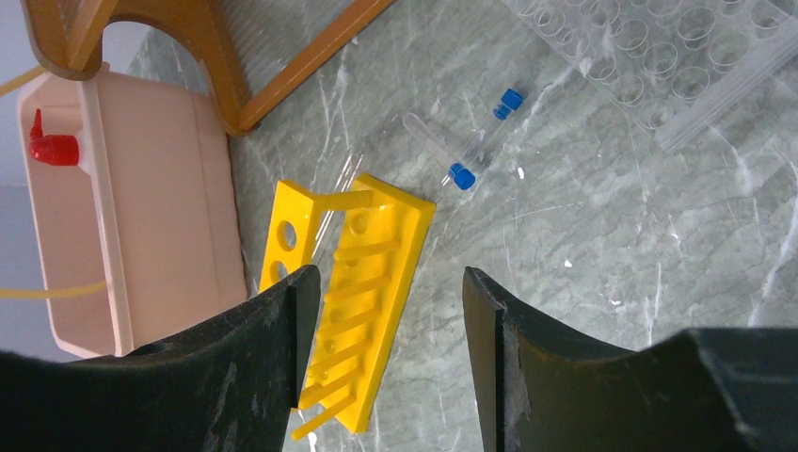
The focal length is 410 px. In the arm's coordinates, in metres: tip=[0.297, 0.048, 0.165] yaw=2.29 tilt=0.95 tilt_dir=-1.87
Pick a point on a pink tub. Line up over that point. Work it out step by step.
Pink tub: pixel (136, 226)
Going straight down, the gripper lands at: (536, 232)
Error right in the image ≈ -0.326 m
Error up in the image ≈ -0.007 m
Image right, in the arm's axes = (cos(yaw), sin(yaw)) = (cos(2.29), sin(2.29)) = (-0.659, 0.752)
Image up, in the arm's axes = (-sin(yaw), cos(yaw)) = (-0.752, -0.659)
Move = error right * image right + error up * image up = -0.326 * (-0.659, 0.752) + (-0.007) * (-0.752, -0.659) = (0.220, -0.241) m
Target = tip + move = (0.297, 0.048) + (0.220, -0.241) = (0.517, -0.193) m
Length of the move = sqrt(0.220^2 + (-0.241)^2) = 0.326 m
Lined up before the move (within 0.02 m)? 0.326 >= 0.02, so no
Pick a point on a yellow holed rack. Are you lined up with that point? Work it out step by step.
Yellow holed rack: pixel (389, 217)
Going straight down, the gripper lands at: (536, 232)
Error right in the image ≈ -0.114 m
Error up in the image ≈ 0.006 m
Image right, in the arm's axes = (cos(yaw), sin(yaw)) = (cos(2.29), sin(2.29)) = (-0.659, 0.752)
Image up, in the arm's axes = (-sin(yaw), cos(yaw)) = (-0.752, -0.659)
Move = error right * image right + error up * image up = -0.114 * (-0.659, 0.752) + 0.006 * (-0.752, -0.659) = (0.071, -0.090) m
Target = tip + move = (0.297, 0.048) + (0.071, -0.090) = (0.368, -0.042) m
Length of the move = sqrt(0.071^2 + (-0.090)^2) = 0.115 m
Lined up (within 0.02 m)? 0.115 >= 0.02, so no
